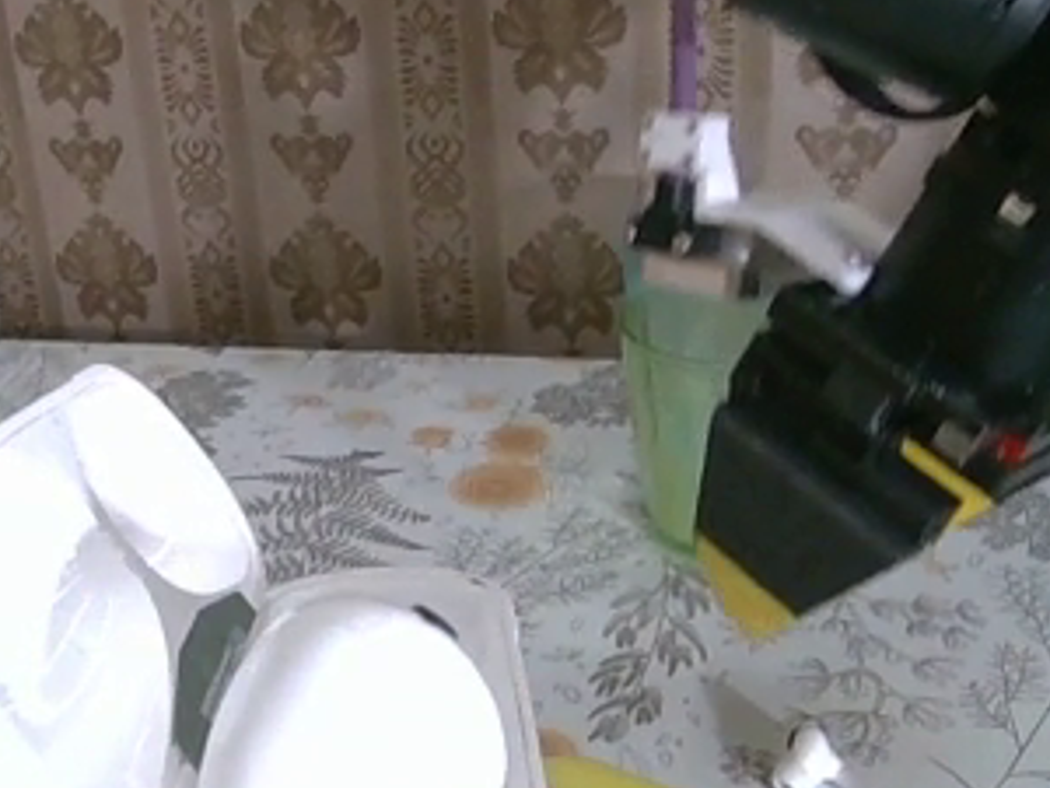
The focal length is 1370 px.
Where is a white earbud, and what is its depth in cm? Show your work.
Location: (351, 765)
Opposite edges: (201, 768), (505, 768)
Span in the image = 505 - 201 = 304 px
Real span ≈ 1.5 cm
Distance = focal length * real span / span in the image = 1370 * 1.5 / 304 = 6.8 cm
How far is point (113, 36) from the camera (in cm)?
77.2
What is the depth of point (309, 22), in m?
0.733
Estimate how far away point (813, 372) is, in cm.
34.0
